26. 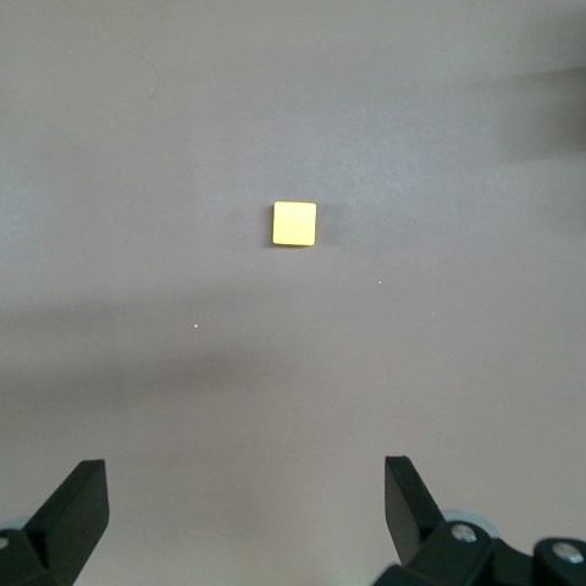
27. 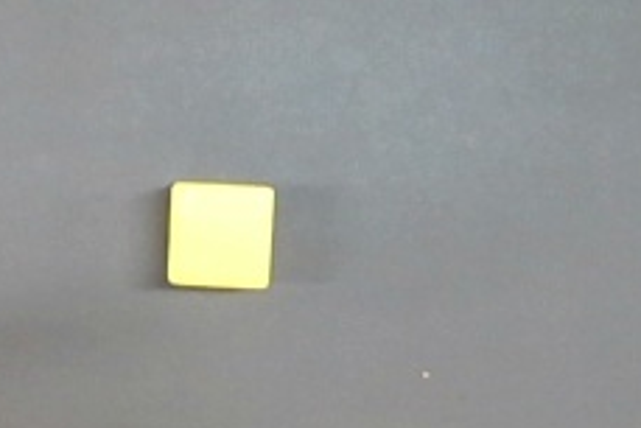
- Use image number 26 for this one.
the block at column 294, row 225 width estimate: 5.2cm.
